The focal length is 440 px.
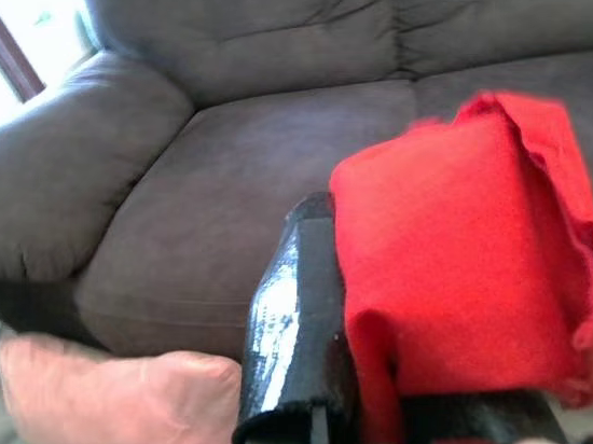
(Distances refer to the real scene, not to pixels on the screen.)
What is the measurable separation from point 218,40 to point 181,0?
101 mm

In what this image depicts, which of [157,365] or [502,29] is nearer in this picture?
[157,365]

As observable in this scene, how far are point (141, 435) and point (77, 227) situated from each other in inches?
11.45

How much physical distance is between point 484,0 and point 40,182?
78.7cm

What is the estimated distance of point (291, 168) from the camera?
0.621 m

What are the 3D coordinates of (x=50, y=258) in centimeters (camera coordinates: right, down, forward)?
(-32.0, 4.7, 57.3)

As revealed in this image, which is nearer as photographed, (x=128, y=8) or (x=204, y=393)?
(x=204, y=393)

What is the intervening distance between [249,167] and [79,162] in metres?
0.255

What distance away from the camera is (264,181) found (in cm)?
61.6

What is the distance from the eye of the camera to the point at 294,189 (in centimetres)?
58.7

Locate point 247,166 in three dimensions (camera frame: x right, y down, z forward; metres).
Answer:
(-0.074, -0.083, 0.657)

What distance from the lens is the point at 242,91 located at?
0.894m

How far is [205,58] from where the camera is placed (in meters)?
0.881

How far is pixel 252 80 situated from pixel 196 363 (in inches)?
22.13

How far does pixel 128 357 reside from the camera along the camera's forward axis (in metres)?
0.656

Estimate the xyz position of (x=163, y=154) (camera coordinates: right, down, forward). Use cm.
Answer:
(-24.0, -12.1, 79.1)

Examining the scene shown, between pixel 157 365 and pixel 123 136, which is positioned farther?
pixel 123 136

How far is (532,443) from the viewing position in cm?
6.0

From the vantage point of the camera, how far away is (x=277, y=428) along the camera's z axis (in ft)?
0.229

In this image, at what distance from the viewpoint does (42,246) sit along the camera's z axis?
0.567 m
